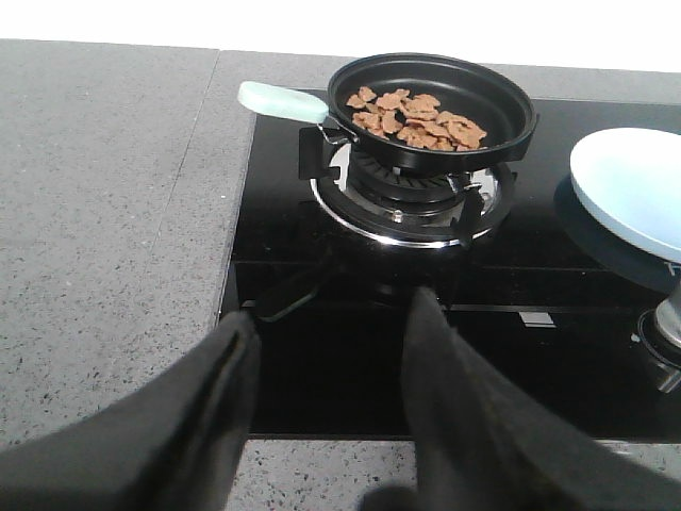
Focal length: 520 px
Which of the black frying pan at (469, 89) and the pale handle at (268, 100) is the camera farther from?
the black frying pan
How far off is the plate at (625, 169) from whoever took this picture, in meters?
around 0.513 meters
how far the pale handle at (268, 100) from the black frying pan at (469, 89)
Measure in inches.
around 8.1 inches
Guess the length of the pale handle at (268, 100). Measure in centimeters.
around 6.3 centimeters
